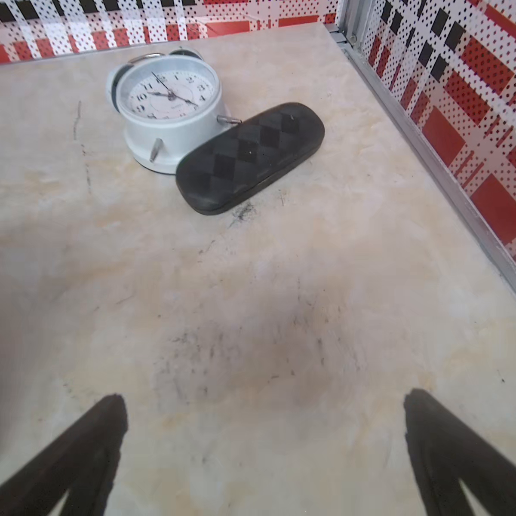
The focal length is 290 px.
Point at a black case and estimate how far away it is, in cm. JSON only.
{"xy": [259, 149], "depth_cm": 27.8}
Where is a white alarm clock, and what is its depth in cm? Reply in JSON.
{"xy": [162, 90], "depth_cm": 29.4}
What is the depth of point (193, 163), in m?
0.269
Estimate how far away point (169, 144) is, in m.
0.280
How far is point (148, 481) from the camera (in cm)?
18.3
